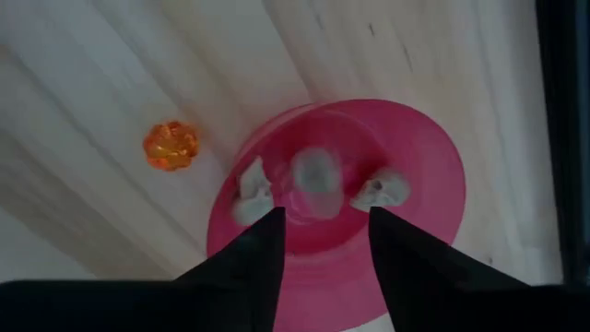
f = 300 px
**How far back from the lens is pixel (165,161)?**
Its depth is about 0.130 m.

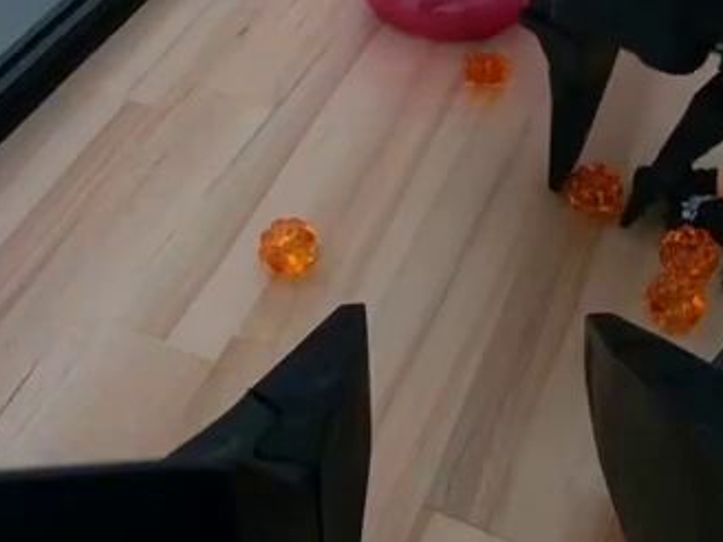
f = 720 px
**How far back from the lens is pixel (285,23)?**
Its depth is about 0.381 m.

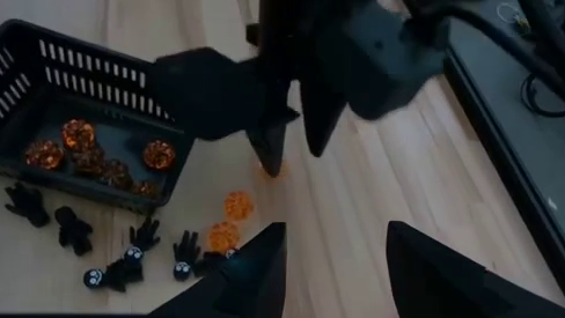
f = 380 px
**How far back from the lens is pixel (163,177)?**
Its depth is about 0.298 m.

